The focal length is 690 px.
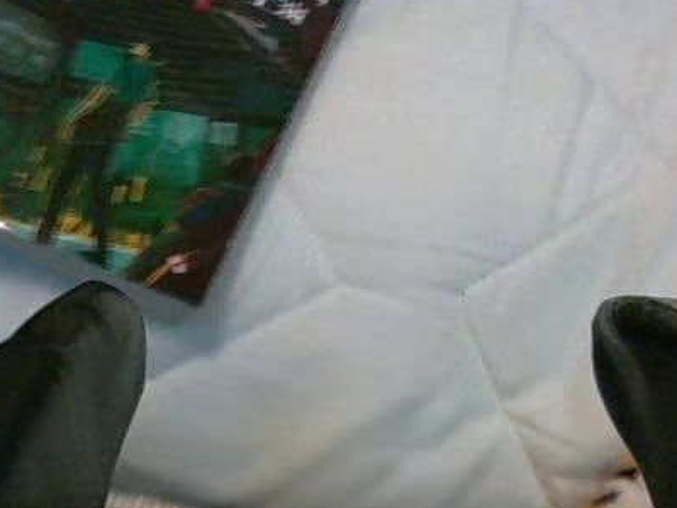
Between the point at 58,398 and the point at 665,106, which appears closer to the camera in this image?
the point at 58,398

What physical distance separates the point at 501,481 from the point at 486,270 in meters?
0.066

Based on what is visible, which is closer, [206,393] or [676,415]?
[676,415]

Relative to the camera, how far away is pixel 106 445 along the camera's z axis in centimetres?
8.6

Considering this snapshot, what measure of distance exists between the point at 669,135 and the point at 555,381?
0.099 m

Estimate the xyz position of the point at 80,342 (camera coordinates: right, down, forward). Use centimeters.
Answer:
(-3.0, 1.0, 7.9)

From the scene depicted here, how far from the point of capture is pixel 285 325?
0.210 m

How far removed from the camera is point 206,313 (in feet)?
0.682

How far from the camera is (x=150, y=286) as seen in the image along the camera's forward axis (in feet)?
0.613

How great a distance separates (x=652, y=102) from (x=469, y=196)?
8.2 centimetres

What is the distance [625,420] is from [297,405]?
0.413ft

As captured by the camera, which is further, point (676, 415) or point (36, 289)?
point (36, 289)

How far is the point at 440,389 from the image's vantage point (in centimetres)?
21.4

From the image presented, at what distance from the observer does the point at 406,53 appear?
25.3cm

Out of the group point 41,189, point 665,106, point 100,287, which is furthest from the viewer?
point 665,106

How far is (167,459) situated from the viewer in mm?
216

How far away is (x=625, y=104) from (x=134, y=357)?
21.1 centimetres

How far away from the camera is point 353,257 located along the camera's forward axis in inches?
8.55

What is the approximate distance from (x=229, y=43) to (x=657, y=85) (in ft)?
0.511

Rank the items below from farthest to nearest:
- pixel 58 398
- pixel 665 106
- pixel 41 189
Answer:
pixel 665 106 → pixel 41 189 → pixel 58 398

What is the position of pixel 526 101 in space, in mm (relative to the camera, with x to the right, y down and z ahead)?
(67, -54, 248)

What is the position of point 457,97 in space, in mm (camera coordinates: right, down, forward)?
(42, -55, 245)

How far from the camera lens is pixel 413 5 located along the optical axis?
268mm
